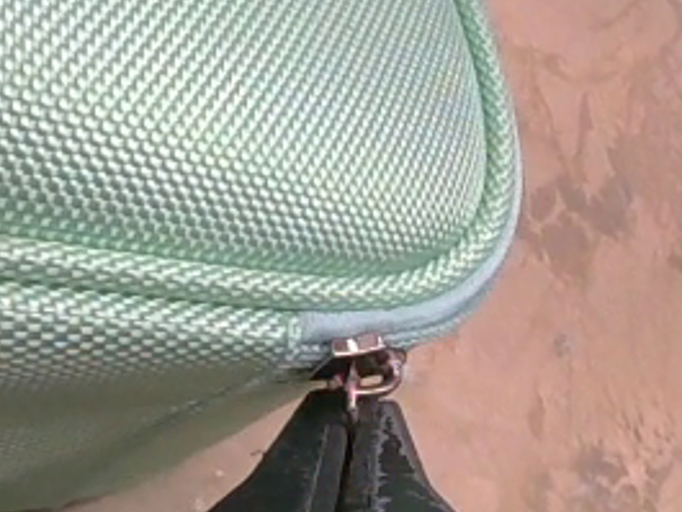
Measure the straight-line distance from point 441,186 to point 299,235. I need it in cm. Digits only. 2.4
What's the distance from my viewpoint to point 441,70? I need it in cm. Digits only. 13.7
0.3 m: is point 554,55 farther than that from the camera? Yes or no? Yes.
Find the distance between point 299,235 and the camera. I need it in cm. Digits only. 11.4
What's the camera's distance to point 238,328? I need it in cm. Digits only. 11.2
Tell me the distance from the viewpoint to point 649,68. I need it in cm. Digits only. 42.6
